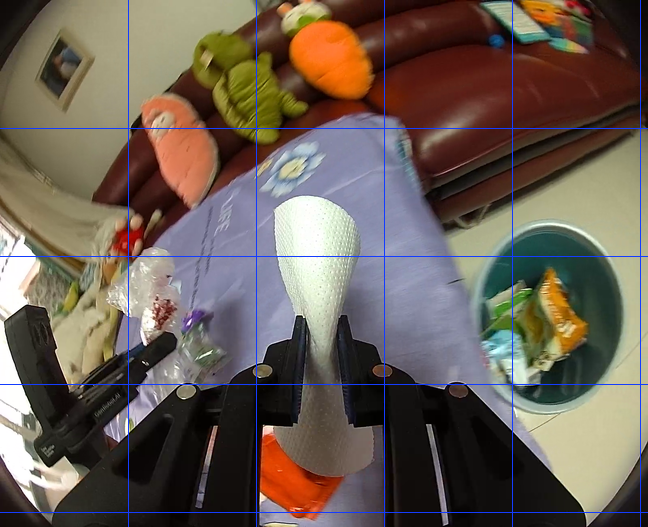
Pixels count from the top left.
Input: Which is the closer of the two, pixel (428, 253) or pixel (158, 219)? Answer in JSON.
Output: {"estimate": "pixel (428, 253)"}
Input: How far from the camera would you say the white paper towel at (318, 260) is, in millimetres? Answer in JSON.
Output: {"estimate_mm": 126}
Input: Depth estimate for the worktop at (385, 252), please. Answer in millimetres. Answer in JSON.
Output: {"estimate_mm": 260}
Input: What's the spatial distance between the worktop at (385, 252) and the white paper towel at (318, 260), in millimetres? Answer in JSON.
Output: {"estimate_mm": 151}
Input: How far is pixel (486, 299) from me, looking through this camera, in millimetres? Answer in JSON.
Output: {"estimate_mm": 306}
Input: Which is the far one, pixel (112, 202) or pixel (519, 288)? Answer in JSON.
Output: {"estimate": "pixel (112, 202)"}
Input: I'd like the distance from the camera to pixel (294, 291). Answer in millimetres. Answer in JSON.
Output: {"estimate_mm": 132}
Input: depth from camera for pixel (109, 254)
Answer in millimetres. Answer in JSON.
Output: {"estimate_mm": 778}
